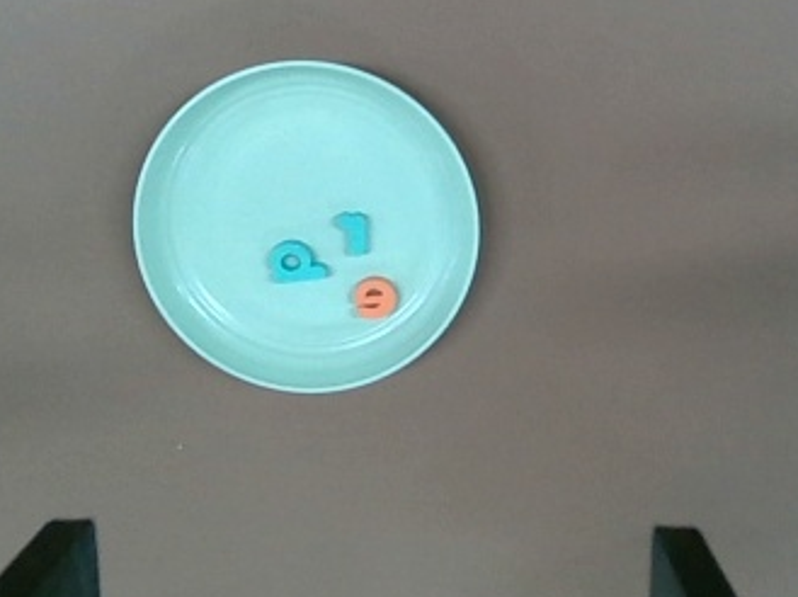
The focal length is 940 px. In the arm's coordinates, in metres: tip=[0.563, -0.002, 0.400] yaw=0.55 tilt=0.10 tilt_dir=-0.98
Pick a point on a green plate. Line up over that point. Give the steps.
Green plate: pixel (226, 205)
Going straight down, the gripper lands at: (416, 162)
Gap right in the picture ≈ -0.113 m
Gap up in the picture ≈ -0.025 m
Picture right, in the arm's axes = (cos(yaw), sin(yaw)) = (cos(0.55), sin(0.55)) = (0.853, 0.523)
Picture up, in the arm's axes = (-sin(yaw), cos(yaw)) = (-0.523, 0.853)
Move = gap right · picture right + gap up · picture up = -0.113 · (0.853, 0.523) + (-0.025) · (-0.523, 0.853) = (-0.083, -0.080) m
Goal = tip + move = (0.563, -0.002) + (-0.083, -0.080) = (0.480, -0.082) m
Length of the move = √((-0.083)² + (-0.080)²) = 0.115 m
Lined up before moving (within 0.02 m)? 0.115 ≥ 0.02, so no
